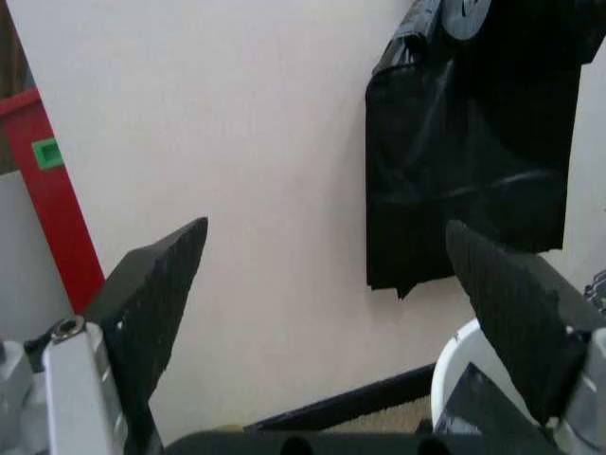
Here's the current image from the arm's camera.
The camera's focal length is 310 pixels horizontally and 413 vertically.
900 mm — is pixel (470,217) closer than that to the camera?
Yes.
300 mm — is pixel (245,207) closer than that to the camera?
No.
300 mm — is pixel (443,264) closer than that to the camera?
No.
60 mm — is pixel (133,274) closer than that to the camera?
No.
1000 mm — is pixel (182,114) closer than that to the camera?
Yes.
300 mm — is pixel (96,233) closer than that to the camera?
No.
